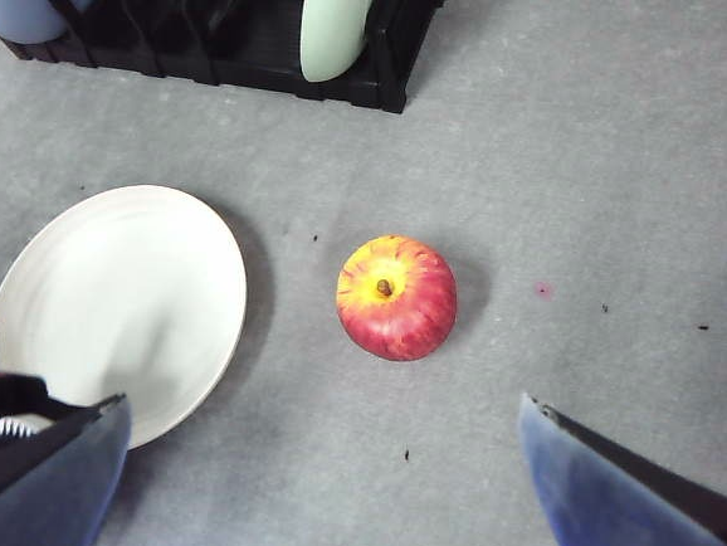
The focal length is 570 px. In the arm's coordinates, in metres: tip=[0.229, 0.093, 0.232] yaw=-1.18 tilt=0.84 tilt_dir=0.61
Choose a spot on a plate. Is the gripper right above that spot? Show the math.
Plate: at (127, 302)
Going straight down, the gripper lands at: (419, 505)
Offset right in the image ≈ -0.212 m
Offset up in the image ≈ 0.146 m
Image right, in the arm's axes = (cos(yaw), sin(yaw)) = (cos(-1.18), sin(-1.18)) = (0.381, -0.925)
Image up, in the arm's axes = (-sin(yaw), cos(yaw)) = (0.925, 0.381)
Move = offset right * image right + offset up * image up = -0.212 * (0.381, -0.925) + 0.146 * (0.925, 0.381) = (0.054, 0.252) m
New position = tip + move = (0.229, 0.093) + (0.054, 0.252) = (0.283, 0.345) m
Distance to move = sqrt(0.054^2 + 0.252^2) = 0.258 m
Lined up (within 0.02 m)? 0.258 >= 0.02, so no
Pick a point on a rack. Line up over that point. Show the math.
Rack: at (228, 50)
Going straight down, the gripper lands at: (419, 505)
Offset right in the image ≈ -0.138 m
Offset up in the image ≈ 0.354 m
Image right, in the arm's axes = (cos(yaw), sin(yaw)) = (cos(-1.18), sin(-1.18)) = (0.381, -0.925)
Image up, in the arm's axes = (-sin(yaw), cos(yaw)) = (0.925, 0.381)
Move = offset right * image right + offset up * image up = -0.138 * (0.381, -0.925) + 0.354 * (0.925, 0.381) = (0.275, 0.263) m
New position = tip + move = (0.229, 0.093) + (0.275, 0.263) = (0.504, 0.356) m
Distance to move = sqrt(0.275^2 + 0.263^2) = 0.381 m
Already lined up (within 0.02 m)? 0.381 >= 0.02, so no
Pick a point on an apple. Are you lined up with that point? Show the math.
Apple: at (396, 298)
Going straight down, the gripper lands at: (419, 505)
Offset right in the image ≈ -0.002 m
Offset up in the image ≈ 0.101 m
Image right, in the arm's axes = (cos(yaw), sin(yaw)) = (cos(-1.18), sin(-1.18)) = (0.381, -0.925)
Image up, in the arm's axes = (-sin(yaw), cos(yaw)) = (0.925, 0.381)
Move = offset right * image right + offset up * image up = -0.002 * (0.381, -0.925) + 0.101 * (0.925, 0.381) = (0.093, 0.040) m
New position = tip + move = (0.229, 0.093) + (0.093, 0.040) = (0.322, 0.133) m
Distance to move = sqrt(0.093^2 + 0.040^2) = 0.101 m
Lined up (within 0.02 m)? 0.101 >= 0.02, so no
